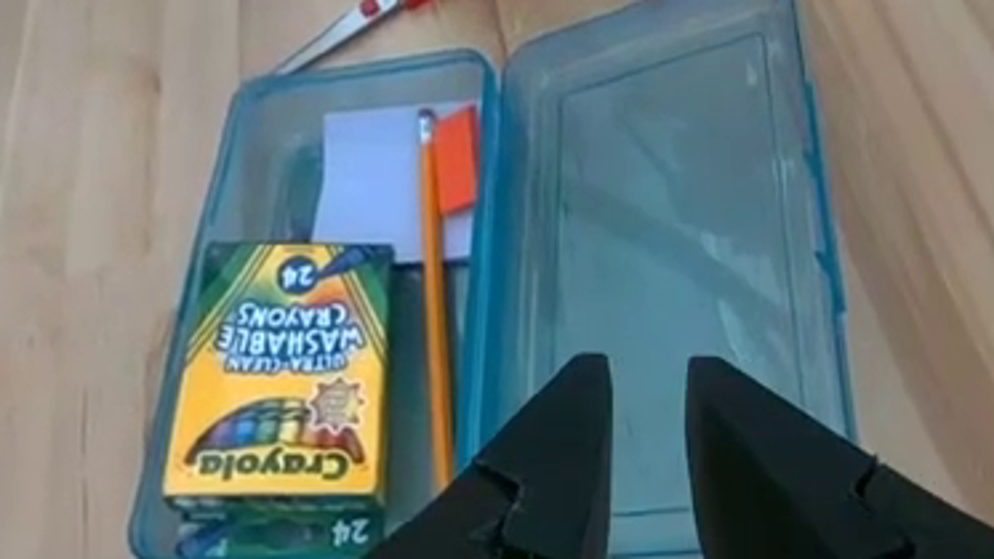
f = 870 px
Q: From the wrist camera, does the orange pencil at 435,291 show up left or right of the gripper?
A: left
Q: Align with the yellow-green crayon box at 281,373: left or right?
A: left
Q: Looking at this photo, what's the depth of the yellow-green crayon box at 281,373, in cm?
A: 31.5
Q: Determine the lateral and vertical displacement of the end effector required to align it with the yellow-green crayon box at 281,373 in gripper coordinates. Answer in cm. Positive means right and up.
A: (-11.8, -9.9)
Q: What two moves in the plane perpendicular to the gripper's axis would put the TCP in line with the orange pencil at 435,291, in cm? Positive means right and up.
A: (-6.8, -8.5)
